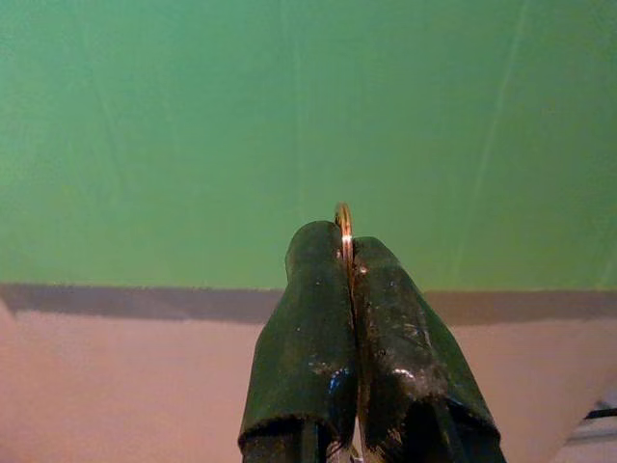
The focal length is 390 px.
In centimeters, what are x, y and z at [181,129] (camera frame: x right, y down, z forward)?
(-8.7, -6.7, 26.6)

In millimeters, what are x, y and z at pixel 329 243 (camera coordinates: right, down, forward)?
(4, 4, 86)

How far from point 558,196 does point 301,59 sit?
219 mm

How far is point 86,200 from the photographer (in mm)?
299

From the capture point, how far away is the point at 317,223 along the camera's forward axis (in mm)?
97

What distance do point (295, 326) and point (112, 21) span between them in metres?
0.244

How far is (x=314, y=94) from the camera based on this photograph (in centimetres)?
25.0

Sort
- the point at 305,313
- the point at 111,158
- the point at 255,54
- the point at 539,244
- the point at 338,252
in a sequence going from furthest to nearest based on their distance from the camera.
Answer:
the point at 539,244 > the point at 111,158 > the point at 255,54 > the point at 338,252 > the point at 305,313

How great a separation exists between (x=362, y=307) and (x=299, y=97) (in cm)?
20.8

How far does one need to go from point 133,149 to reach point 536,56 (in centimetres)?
27.1

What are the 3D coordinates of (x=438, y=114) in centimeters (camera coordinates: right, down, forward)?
(8.6, -7.5, 25.8)

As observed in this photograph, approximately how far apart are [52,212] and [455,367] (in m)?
0.335

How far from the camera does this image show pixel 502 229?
0.315m

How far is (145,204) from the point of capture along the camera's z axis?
30.1cm

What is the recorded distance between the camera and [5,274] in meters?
0.342

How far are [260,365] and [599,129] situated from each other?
0.303 metres

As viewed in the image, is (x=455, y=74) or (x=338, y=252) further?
(x=455, y=74)

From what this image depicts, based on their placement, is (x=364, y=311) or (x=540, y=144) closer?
(x=364, y=311)

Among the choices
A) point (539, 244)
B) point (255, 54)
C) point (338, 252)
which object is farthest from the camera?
point (539, 244)

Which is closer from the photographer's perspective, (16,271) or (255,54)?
(255,54)

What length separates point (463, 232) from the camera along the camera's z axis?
1.037 feet

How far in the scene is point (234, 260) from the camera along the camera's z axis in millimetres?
333

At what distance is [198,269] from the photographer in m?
0.339
